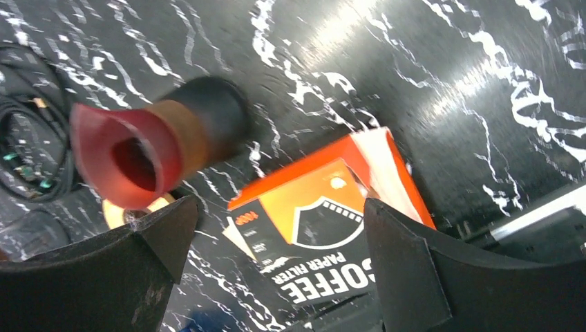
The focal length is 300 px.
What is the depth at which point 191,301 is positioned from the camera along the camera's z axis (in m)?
0.45

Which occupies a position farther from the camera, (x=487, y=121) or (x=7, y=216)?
(x=7, y=216)

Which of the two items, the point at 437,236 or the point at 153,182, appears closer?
the point at 437,236

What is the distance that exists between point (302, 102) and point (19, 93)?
14.95 inches

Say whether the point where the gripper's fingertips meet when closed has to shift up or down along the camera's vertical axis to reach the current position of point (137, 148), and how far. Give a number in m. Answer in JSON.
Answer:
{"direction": "up", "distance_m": 0.035}

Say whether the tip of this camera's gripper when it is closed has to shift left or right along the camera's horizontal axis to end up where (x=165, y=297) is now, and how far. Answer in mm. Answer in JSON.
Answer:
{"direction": "left", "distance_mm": 41}

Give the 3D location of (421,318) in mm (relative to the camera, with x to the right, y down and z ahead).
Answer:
(37, 43, 85)

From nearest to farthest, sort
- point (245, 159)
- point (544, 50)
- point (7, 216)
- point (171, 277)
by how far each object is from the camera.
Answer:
point (171, 277) → point (544, 50) → point (245, 159) → point (7, 216)

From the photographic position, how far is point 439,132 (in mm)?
262

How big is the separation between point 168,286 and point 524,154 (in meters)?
0.28

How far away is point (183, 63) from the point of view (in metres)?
0.31

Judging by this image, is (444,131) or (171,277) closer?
(171,277)

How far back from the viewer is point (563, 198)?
0.815 feet

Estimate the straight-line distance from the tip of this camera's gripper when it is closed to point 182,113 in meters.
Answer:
0.13

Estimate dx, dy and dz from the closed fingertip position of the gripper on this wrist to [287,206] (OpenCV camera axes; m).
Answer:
(0.003, 0.016, 0.121)

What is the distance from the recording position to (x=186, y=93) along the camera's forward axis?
0.26 m

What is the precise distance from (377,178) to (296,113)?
0.10 meters

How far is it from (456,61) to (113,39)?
1.109 ft

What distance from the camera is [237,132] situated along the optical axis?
0.29 meters

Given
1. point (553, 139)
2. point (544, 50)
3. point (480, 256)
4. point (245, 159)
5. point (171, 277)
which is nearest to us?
point (480, 256)

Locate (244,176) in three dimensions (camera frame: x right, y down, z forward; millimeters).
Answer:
(-55, 9, 338)

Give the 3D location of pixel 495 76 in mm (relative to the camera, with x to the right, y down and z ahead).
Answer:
(160, -73, 234)

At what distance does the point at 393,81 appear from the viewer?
25.7cm

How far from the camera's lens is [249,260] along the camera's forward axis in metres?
0.39

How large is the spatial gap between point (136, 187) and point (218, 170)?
12.0 centimetres

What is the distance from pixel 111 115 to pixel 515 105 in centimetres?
30.0

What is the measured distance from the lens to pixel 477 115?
249mm
